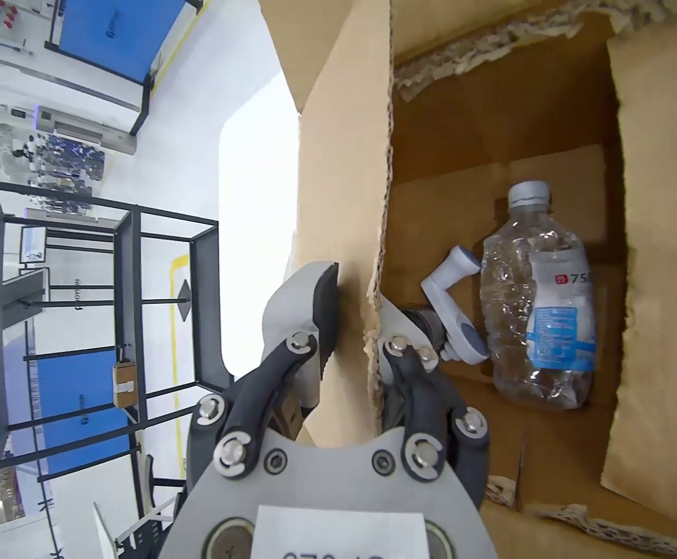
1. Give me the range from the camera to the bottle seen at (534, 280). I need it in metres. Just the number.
0.19
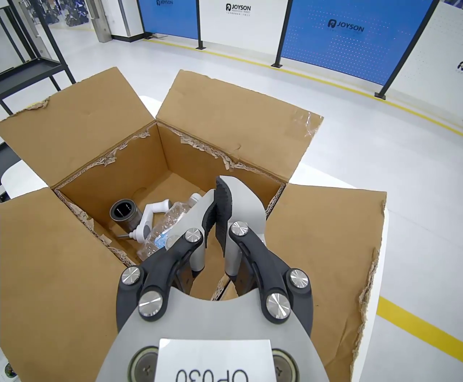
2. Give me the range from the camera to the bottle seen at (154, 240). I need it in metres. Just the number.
0.34
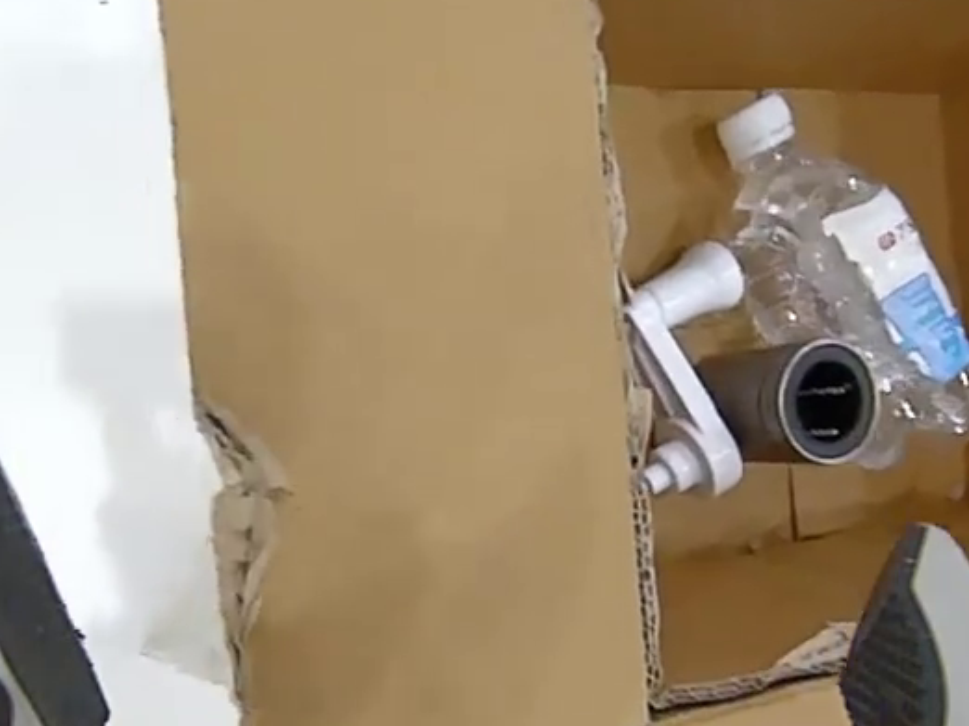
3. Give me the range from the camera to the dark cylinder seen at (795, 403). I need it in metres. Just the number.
0.38
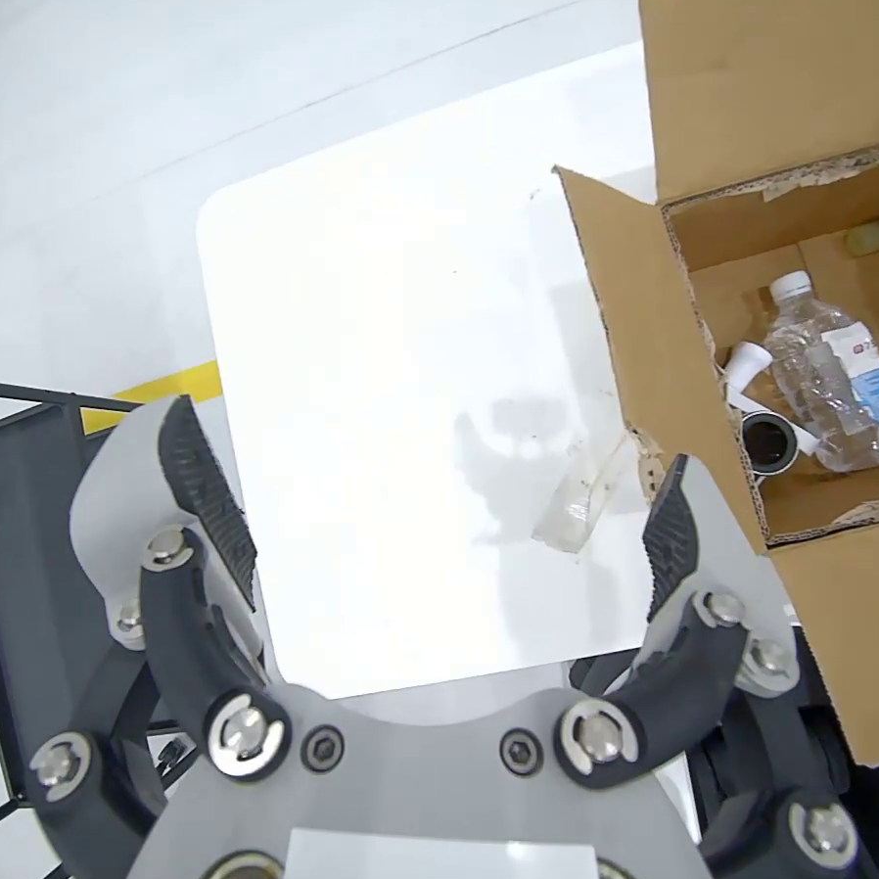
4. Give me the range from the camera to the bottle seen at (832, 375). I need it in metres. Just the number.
0.38
